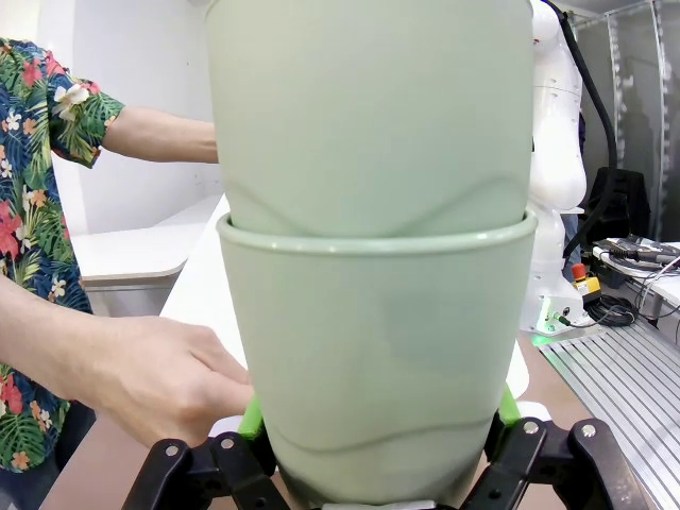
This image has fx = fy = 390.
Please identify which of the surface at column 168, row 85 and the surface at column 419, row 396 is nearest the camera.
(a) the surface at column 168, row 85
(b) the surface at column 419, row 396
b
Calculate the distance from the surface at column 357, row 189 to the surface at column 492, row 113.
2.8 cm
Farther one, the surface at column 286, row 393 or the surface at column 492, row 113?
(a) the surface at column 492, row 113
(b) the surface at column 286, row 393
b
